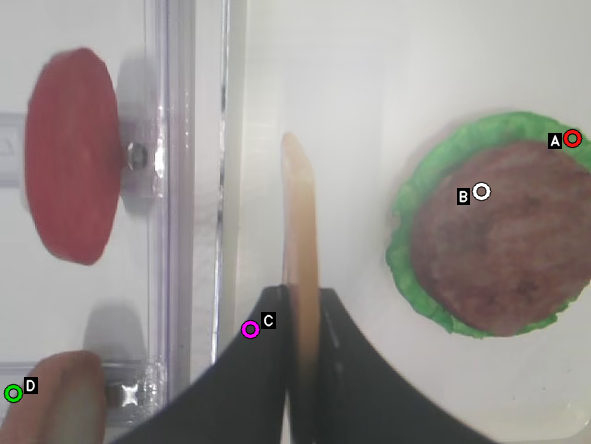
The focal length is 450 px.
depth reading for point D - 230 millimetres
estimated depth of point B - 190 millimetres
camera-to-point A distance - 206 millimetres
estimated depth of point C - 93 millimetres
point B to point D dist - 246 millimetres
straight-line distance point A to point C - 184 millimetres
